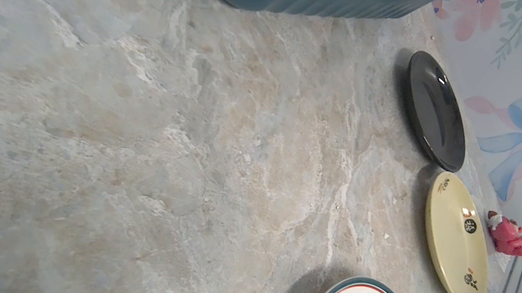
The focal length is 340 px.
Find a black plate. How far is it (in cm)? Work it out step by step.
Position in the image: (431, 105)
Edges: (413, 55), (455, 171)
Apparent span = √((455 − 413)² + (171 − 55)²) = 123 px
Real span ≈ 14.6 cm
Depth = focal length × real span ÷ apparent span = 340 × 14.6 ÷ 123 = 40.4 cm
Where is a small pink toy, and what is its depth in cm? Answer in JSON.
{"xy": [508, 235], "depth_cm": 49.3}
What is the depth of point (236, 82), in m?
0.235
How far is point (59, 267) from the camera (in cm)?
14.5
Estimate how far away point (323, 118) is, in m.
0.292
